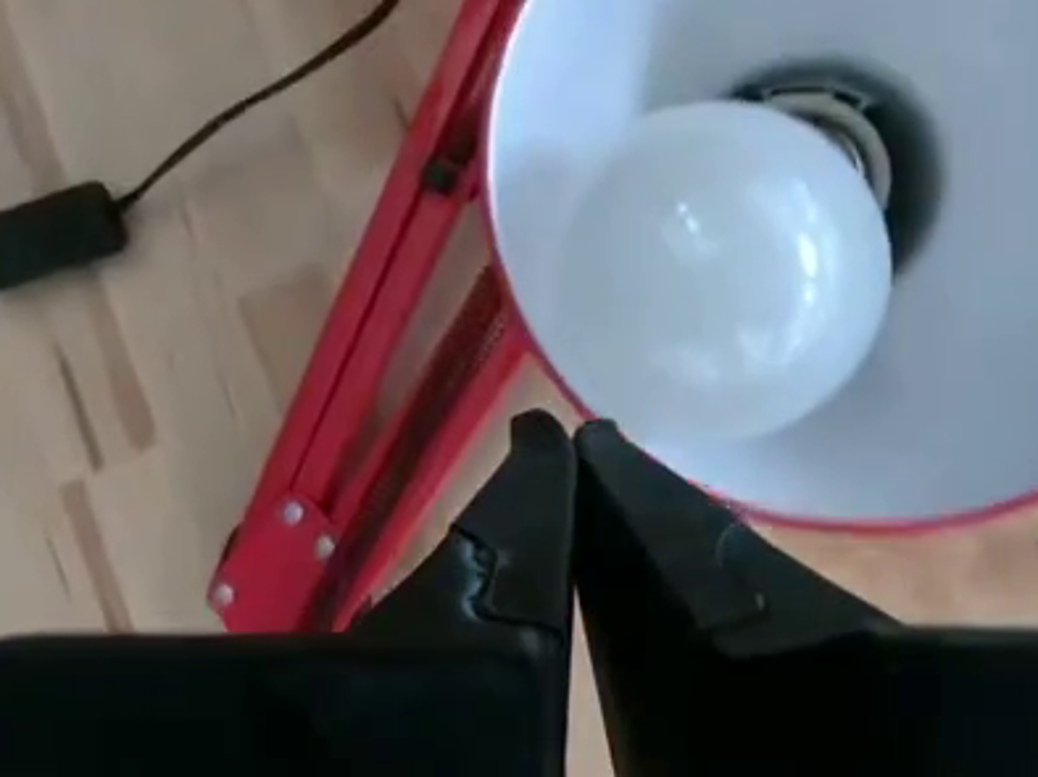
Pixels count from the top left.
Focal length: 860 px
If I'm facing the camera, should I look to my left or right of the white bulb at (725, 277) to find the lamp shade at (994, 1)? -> left
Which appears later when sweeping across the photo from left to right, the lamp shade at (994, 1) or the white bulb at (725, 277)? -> the lamp shade
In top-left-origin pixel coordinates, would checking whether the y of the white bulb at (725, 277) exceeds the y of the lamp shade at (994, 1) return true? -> yes
